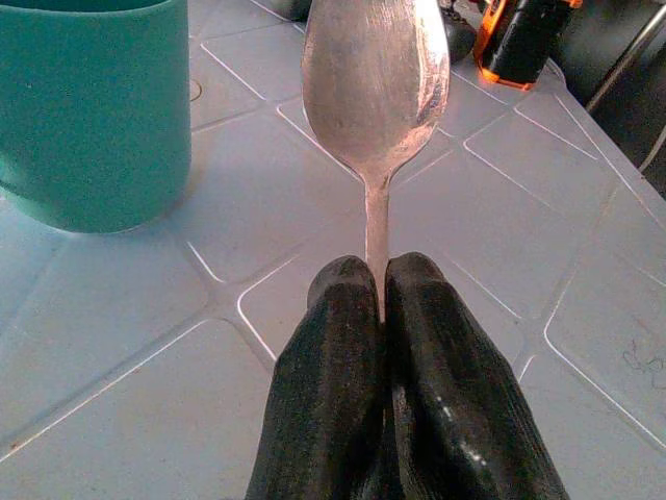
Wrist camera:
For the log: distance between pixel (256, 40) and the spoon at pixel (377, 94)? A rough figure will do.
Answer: 29 cm
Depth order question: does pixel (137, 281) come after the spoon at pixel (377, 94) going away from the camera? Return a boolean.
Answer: true
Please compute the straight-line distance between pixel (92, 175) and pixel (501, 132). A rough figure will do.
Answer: 30 cm
